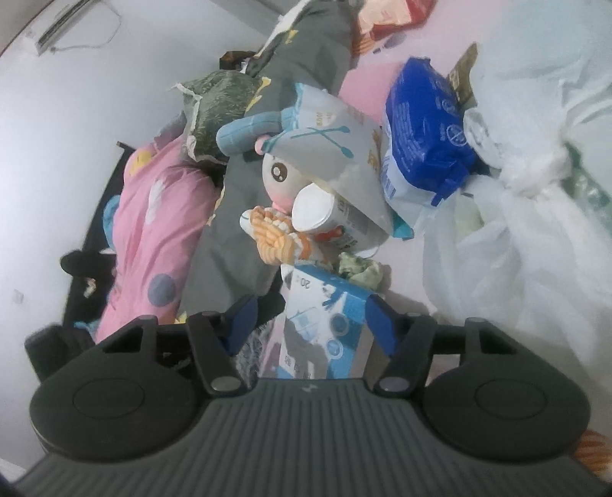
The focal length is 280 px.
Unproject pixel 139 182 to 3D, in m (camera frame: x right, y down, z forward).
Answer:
(-0.464, -0.139, 0.649)

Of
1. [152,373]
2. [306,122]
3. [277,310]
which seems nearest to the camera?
[152,373]

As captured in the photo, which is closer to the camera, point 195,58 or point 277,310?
point 277,310

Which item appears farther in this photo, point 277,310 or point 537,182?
point 277,310

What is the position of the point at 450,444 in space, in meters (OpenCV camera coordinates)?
(0.025, 0.039, 0.037)

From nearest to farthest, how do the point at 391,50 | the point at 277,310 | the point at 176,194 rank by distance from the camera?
the point at 277,310, the point at 391,50, the point at 176,194

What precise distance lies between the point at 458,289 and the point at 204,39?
10.204ft

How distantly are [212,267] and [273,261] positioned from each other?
0.423 ft

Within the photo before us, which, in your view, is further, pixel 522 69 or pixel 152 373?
pixel 522 69

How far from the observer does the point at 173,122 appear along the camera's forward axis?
2.598 feet

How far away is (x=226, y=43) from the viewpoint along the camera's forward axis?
2.277 meters

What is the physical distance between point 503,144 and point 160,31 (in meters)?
3.276

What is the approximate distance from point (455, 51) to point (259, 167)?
0.295 metres

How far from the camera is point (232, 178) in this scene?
0.386 m

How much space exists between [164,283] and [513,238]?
0.437 m

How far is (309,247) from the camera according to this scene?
236 millimetres

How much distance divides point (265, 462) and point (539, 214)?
0.119 m

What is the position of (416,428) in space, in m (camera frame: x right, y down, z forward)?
(0.020, 0.037, 0.043)

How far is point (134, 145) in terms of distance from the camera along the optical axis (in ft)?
6.651

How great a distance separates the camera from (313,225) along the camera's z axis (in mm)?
233

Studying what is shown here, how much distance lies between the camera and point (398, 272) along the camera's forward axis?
0.748 ft

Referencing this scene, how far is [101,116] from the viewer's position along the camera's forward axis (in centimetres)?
180.2

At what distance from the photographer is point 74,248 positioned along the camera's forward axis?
1631 millimetres
